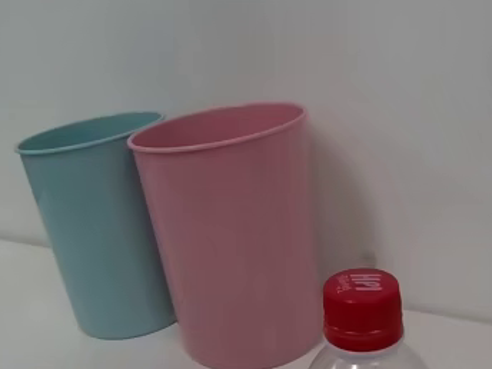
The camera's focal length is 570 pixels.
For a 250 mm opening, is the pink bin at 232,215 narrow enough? yes
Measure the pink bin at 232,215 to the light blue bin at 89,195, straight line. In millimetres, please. approximately 168 mm
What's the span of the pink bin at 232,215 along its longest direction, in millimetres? approximately 269 mm
